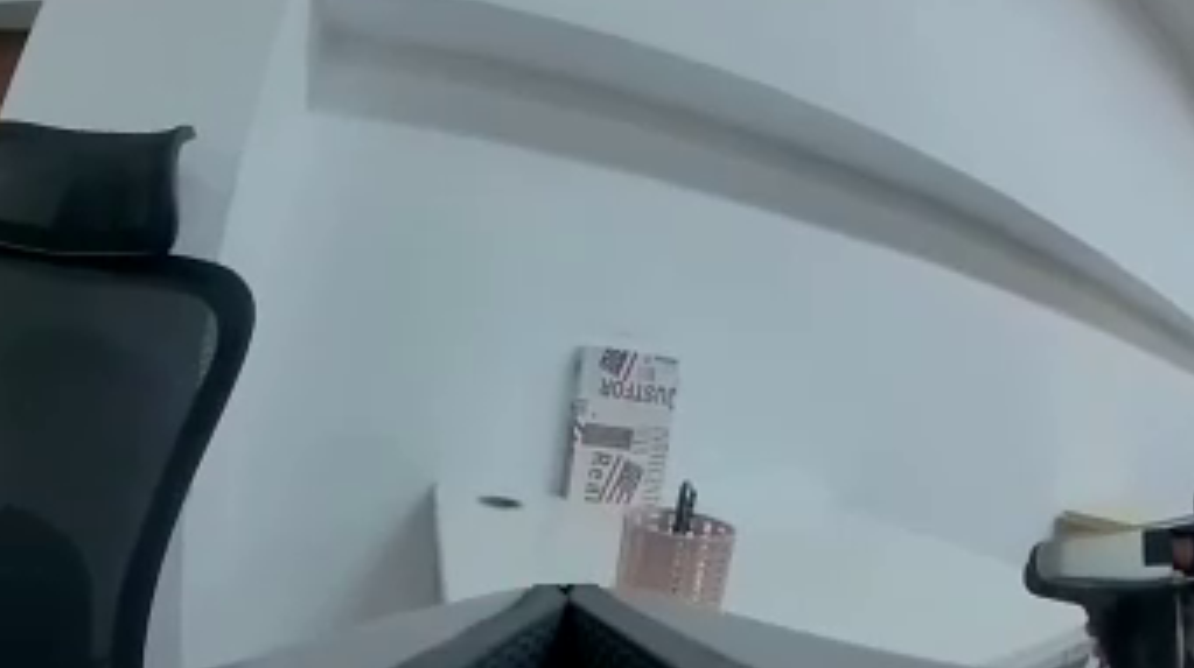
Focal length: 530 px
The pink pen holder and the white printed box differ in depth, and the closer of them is the pink pen holder.
